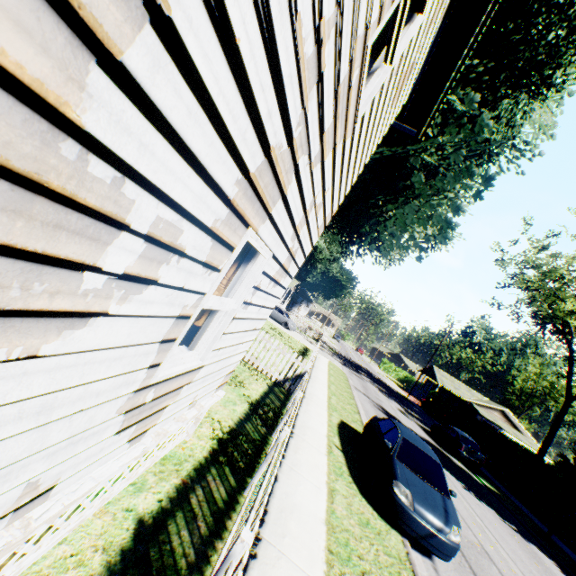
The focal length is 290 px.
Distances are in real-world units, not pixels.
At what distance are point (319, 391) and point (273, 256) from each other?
12.0 meters

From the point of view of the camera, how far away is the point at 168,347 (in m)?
2.41

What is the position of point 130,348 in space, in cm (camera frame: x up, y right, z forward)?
(-40, -104, 190)

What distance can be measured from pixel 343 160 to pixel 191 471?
533cm

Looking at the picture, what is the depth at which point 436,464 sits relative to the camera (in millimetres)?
8078

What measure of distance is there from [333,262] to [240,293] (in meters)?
55.2

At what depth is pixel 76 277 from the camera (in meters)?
1.23

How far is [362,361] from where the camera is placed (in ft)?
192

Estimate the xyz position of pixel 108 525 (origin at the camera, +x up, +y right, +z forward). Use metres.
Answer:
(-2.66, -2.01, 3.23)

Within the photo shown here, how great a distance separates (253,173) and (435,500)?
838 cm

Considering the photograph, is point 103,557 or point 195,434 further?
point 195,434

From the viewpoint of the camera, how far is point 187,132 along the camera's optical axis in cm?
132

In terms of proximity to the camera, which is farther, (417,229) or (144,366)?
(417,229)

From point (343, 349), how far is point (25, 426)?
58.6m

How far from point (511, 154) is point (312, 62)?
2492 centimetres

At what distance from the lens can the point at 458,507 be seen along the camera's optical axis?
1073cm

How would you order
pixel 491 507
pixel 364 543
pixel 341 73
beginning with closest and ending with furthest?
pixel 341 73 < pixel 364 543 < pixel 491 507

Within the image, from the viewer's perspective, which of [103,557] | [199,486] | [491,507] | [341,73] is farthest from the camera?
[491,507]

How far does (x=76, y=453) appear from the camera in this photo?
205cm

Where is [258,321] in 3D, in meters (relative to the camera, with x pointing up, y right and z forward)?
(-0.59, -0.51, 5.00)

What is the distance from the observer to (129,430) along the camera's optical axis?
2650 mm

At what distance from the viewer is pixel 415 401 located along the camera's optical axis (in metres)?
43.5

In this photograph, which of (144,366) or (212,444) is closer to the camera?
(144,366)
